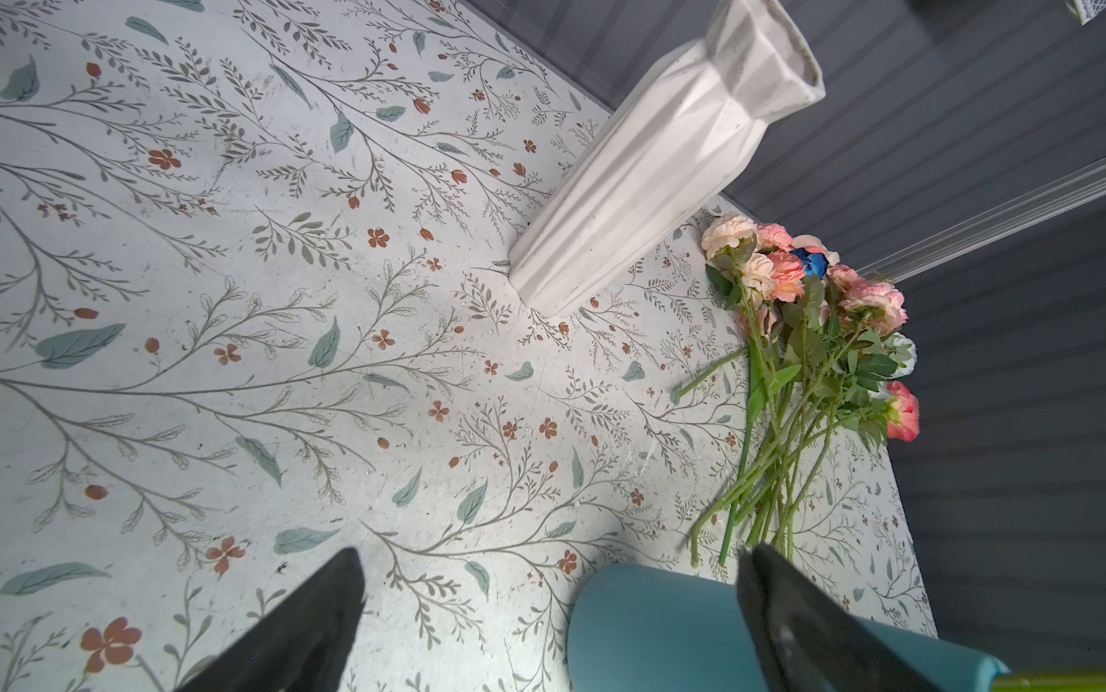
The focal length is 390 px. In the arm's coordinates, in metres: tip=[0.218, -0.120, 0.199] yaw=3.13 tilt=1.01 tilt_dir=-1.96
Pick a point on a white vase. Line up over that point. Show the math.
White vase: pixel (677, 140)
Going straight down, the gripper lands at: (395, 554)
Gap right in the image: about 0.080 m
Gap up in the image: about 0.189 m
Image right, in the arm's axes = (cos(yaw), sin(yaw)) = (cos(3.13), sin(3.13)) = (-1.000, 0.012)
Image up, in the arm's axes = (-sin(yaw), cos(yaw)) = (-0.012, -1.000)
Move = gap right * image right + gap up * image up = 0.080 * (-1.000, 0.012) + 0.189 * (-0.012, -1.000) = (-0.082, -0.188) m
New position = tip + move = (0.218, -0.120) + (-0.082, -0.188) = (0.136, -0.308) m
Distance to move = sqrt((-0.082)^2 + (-0.188)^2) = 0.205 m
Lined up before the move (within 0.02 m)? 0.205 >= 0.02, so no
